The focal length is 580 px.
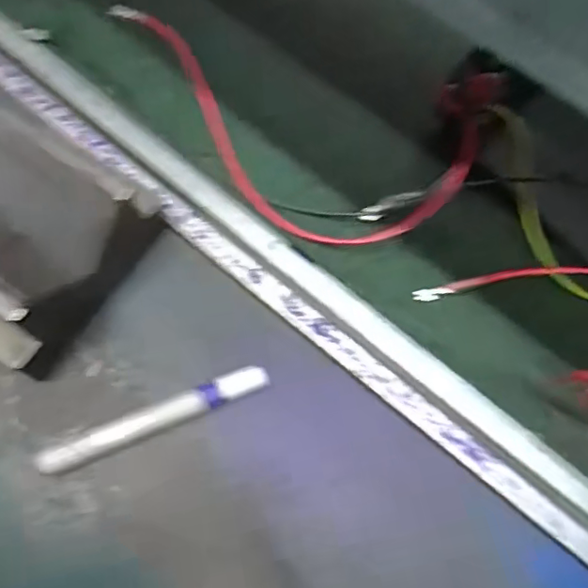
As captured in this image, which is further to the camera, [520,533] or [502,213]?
[502,213]

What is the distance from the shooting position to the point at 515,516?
1.171 feet

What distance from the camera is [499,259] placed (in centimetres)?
41.7

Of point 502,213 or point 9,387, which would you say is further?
point 502,213

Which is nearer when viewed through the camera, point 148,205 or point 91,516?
point 91,516

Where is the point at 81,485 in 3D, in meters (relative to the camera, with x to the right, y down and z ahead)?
(-0.130, 0.116, 0.350)

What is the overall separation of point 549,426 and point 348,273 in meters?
0.168

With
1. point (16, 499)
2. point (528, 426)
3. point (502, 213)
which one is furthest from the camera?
point (502, 213)

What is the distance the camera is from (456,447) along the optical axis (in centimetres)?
36.6

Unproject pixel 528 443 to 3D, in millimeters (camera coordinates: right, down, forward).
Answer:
(152, 97, 372)

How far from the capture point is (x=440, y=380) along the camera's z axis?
15.12 inches

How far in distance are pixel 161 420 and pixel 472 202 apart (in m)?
0.268

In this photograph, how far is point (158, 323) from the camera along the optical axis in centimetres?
39.4

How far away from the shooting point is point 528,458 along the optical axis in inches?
14.48

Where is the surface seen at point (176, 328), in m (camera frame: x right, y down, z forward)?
(-0.081, 0.023, 0.394)

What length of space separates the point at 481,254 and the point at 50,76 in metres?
0.363

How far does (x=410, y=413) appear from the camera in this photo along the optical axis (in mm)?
374

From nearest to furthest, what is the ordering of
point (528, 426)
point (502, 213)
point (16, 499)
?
point (16, 499) < point (528, 426) < point (502, 213)

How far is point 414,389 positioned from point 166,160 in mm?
246

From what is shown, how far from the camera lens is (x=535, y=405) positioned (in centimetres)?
38.5

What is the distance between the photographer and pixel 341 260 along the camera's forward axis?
41.1 cm

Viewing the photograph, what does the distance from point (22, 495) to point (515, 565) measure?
0.983 ft
